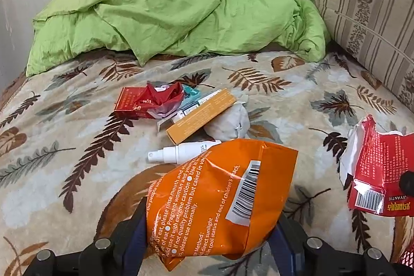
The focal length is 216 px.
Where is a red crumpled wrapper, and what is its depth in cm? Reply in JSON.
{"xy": [160, 99], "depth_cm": 33.2}
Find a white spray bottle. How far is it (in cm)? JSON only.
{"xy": [181, 153], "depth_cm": 27.9}
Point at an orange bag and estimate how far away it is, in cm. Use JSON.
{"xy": [220, 198], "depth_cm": 8.9}
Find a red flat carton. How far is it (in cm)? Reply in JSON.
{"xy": [129, 102], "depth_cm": 35.6}
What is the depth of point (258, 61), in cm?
59.8
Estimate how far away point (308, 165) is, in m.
0.288
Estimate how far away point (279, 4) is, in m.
0.608
